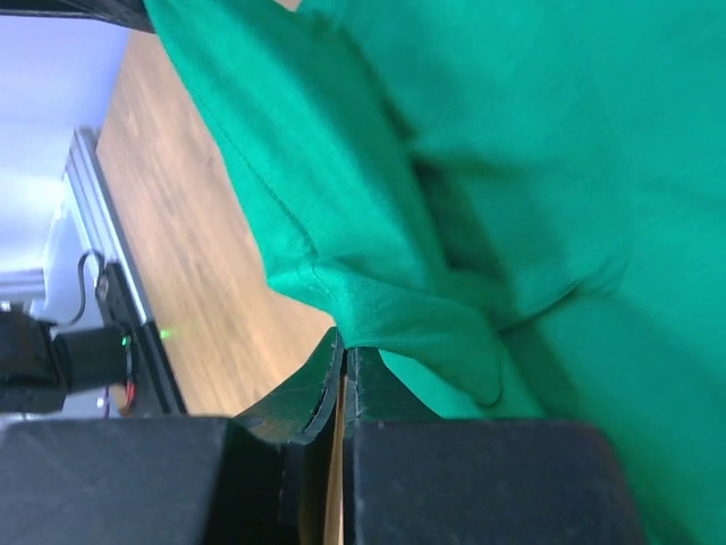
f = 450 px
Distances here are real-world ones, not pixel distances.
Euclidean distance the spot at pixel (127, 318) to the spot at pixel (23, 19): 0.30m
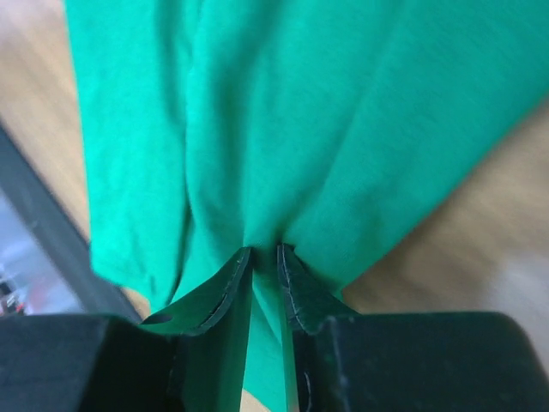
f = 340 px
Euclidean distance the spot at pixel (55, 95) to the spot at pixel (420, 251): 0.22m
